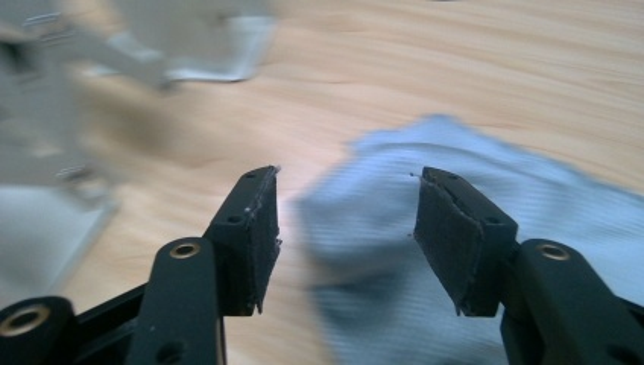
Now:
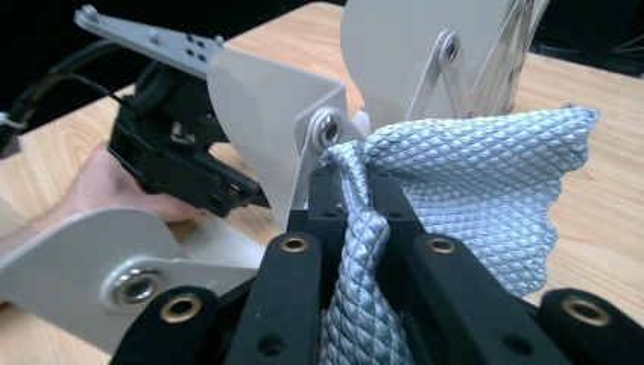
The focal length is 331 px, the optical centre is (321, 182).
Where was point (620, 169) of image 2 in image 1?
[383, 17]
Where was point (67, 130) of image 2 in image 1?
out of view
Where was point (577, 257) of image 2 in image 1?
[340, 97]
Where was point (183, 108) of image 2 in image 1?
out of view
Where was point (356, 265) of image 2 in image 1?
out of view
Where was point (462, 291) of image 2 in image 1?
on the gripper
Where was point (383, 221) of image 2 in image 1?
moved
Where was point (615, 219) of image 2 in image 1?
[375, 59]
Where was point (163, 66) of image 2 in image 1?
moved
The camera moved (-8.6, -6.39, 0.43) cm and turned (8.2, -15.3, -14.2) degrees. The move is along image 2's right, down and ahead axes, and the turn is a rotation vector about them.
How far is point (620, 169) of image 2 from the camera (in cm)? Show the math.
Same point in image 1: (383, 17)
Lens distortion: small
With the camera's turn undone = (383, 17) rotated by (-8.2, 15.3, 14.2) degrees = (511, 90)
Disparity in x = 511 - 620 = -109 px
Pixels from centre = 511 - 321 = 190 px
Depth = (focal length * move right - pixels from centre * move ahead) / disparity = (331 * (-8.6) - 190 * 0.43) / (-109) = (-2846.6 - 81.7) / (-109) = -2928.3 / (-109) = 26.9 cm
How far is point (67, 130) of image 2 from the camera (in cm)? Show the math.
Same point in image 1: out of view, so can't triangulate
Estimated depth ~ 40.1 cm
